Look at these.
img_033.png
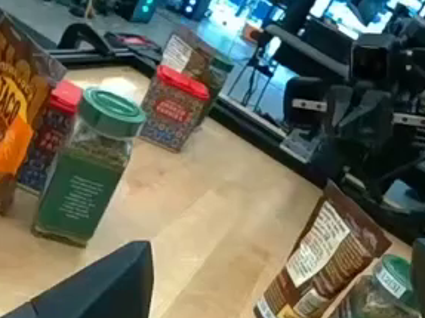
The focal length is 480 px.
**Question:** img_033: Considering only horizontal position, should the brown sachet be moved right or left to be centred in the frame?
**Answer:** left

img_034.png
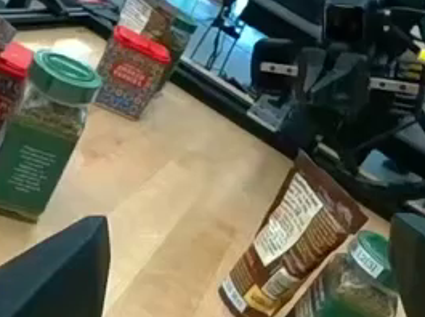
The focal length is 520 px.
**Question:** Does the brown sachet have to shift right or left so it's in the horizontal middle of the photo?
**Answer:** left

